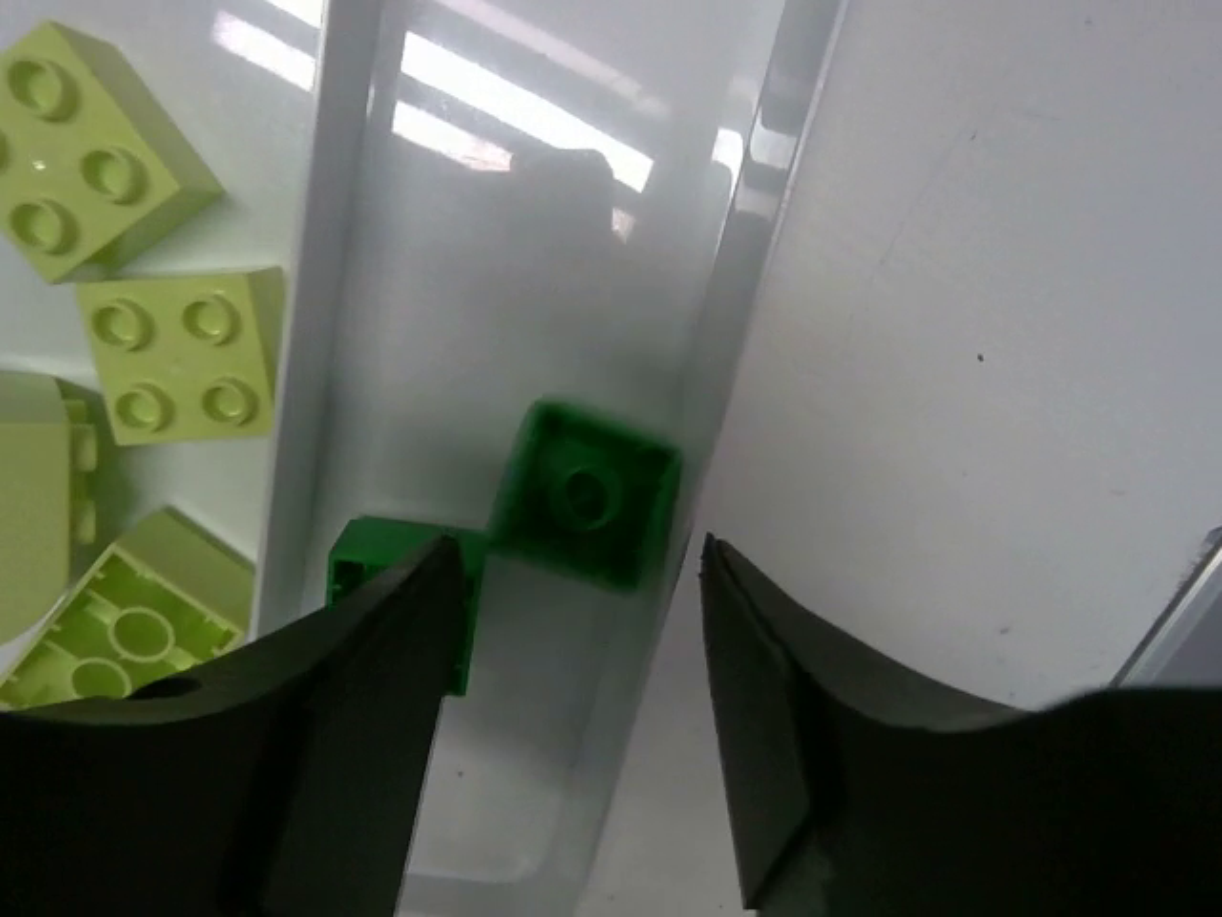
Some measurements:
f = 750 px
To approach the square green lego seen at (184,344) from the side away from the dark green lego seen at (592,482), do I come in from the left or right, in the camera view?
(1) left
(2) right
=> 1
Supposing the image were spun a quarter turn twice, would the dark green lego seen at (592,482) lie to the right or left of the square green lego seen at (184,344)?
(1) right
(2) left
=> 2
